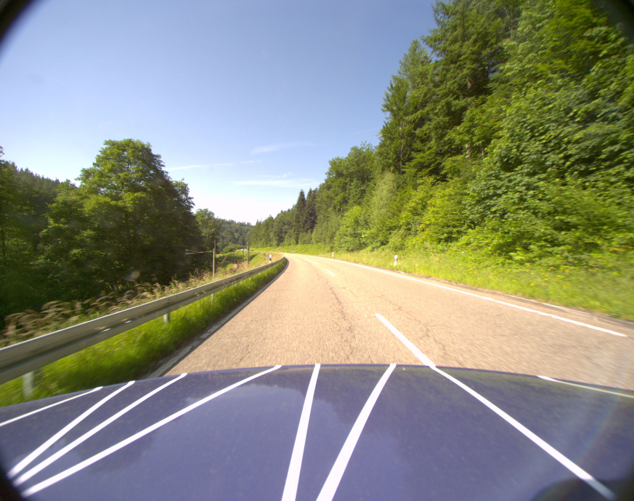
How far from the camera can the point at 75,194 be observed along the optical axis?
28.4m

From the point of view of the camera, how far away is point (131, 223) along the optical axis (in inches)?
1304

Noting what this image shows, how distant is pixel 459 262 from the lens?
37.5 ft

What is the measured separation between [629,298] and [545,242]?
13.4 feet

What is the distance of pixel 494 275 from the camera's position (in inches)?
342

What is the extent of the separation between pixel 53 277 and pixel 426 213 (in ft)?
135

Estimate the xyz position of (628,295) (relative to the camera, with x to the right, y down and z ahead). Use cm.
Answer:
(694, 95, 499)

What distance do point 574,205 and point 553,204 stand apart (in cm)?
104

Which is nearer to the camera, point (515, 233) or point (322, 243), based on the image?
point (515, 233)

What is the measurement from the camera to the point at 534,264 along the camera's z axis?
7847 millimetres

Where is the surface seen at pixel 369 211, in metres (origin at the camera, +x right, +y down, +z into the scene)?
(7.26, -5.76, 31.21)

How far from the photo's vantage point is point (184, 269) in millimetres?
41329

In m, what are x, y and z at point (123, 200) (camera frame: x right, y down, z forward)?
(-26.90, -7.28, 30.76)

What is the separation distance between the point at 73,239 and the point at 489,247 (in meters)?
41.3

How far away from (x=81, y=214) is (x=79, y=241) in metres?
4.30

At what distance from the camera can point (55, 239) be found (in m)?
26.9

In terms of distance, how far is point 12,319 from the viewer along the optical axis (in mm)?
18668

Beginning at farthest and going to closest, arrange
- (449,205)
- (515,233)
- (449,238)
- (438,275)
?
1. (449,205)
2. (449,238)
3. (438,275)
4. (515,233)

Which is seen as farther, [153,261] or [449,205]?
[153,261]

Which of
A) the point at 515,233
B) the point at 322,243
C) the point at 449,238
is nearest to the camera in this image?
the point at 515,233

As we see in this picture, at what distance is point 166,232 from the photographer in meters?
38.1

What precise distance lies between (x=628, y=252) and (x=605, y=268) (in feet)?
2.59

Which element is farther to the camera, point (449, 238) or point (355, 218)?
point (355, 218)
